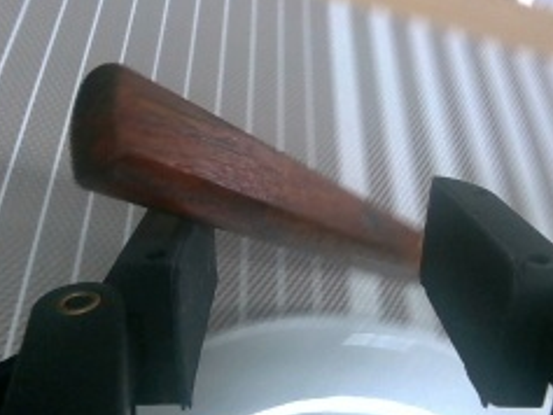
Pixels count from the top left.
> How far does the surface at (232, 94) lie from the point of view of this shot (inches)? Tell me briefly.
The surface at (232, 94) sits 8 inches from the camera.
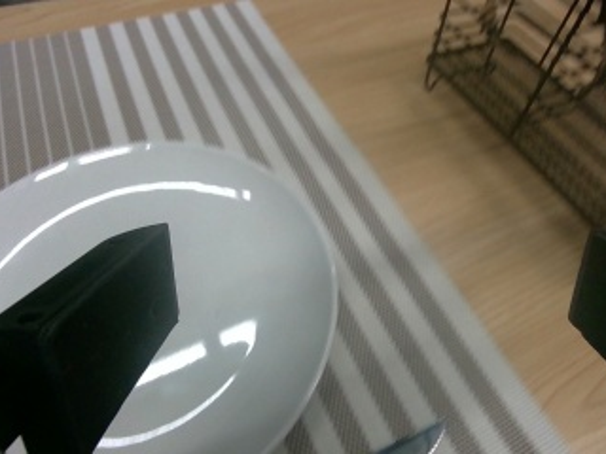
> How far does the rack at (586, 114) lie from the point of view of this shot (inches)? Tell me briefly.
The rack at (586, 114) sits 12 inches from the camera.
